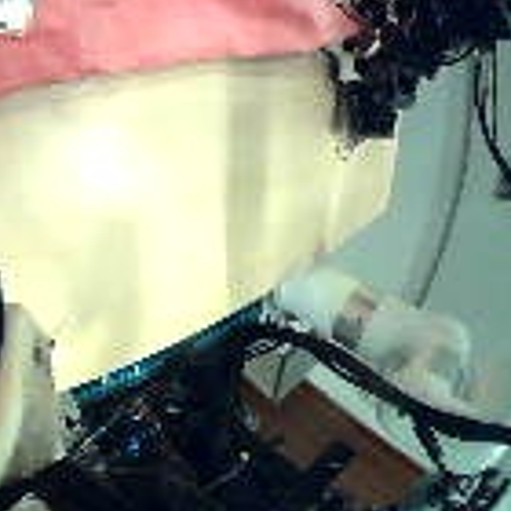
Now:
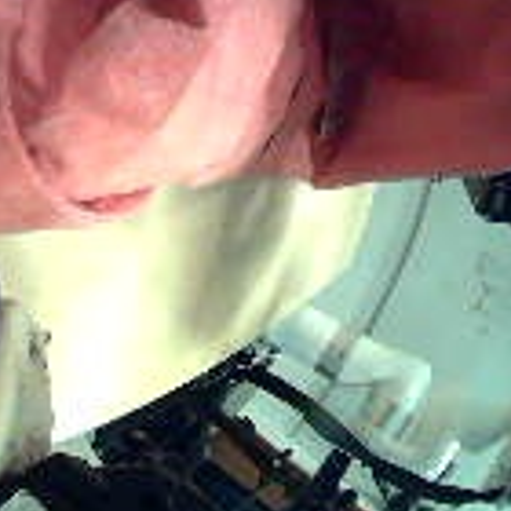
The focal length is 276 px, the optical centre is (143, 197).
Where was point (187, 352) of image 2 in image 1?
[114, 330]
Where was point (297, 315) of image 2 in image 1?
[305, 278]
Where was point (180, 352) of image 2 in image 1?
[101, 330]
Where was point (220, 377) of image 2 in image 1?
[231, 352]
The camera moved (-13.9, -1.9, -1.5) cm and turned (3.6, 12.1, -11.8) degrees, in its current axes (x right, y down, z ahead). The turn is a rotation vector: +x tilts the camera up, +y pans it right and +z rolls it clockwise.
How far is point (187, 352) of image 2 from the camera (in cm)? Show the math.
Same point in image 1: (114, 330)
Lens distortion: too large to triangulate
Depth ≈ 22.7 cm
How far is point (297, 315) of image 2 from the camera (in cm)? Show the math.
Same point in image 1: (305, 278)
Lens distortion: too large to triangulate
Depth ≈ 42.5 cm
